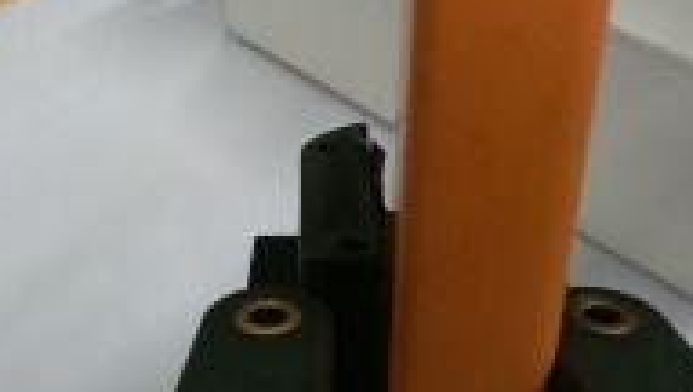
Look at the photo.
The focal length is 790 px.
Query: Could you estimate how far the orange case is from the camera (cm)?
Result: Approximately 5.9 cm.
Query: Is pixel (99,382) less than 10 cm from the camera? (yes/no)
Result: No
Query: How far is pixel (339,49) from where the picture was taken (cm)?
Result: The depth is 33.4 cm.
